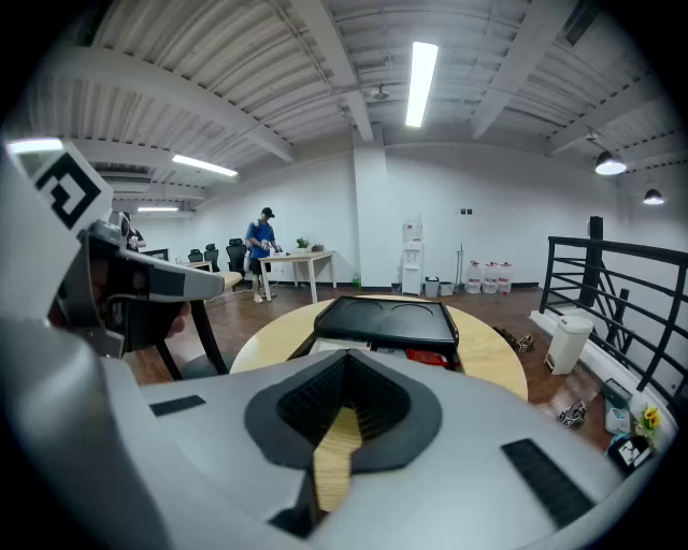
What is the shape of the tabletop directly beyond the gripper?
The tabletop is round.
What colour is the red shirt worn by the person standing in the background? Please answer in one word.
Blue
Which one's nearer, pixel (x=296, y=208) or pixel (x=431, y=293)?
pixel (x=431, y=293)
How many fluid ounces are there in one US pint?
16 fluid ounces
Can you tell how far pixel (x=385, y=200) is from the camera in metres?
2.45
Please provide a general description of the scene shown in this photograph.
The photograph is a wide-angle view of a spacious indoor room with white walls, a corrugated ceiling and a dark reddish-brown floor. Pale grey gripper parts fill the foreground, beyond which a dark, flat-topped object rests on a light wooden table. In the background, a person stands beside another table, and a dark railing runs along the right side.
Is the box at (x=392, y=319) or pixel (x=317, y=237) the nearer one?
box at (x=392, y=319)
What's the distance between pixel (x=296, y=208) and the box at (x=392, y=319) in metres?
3.34
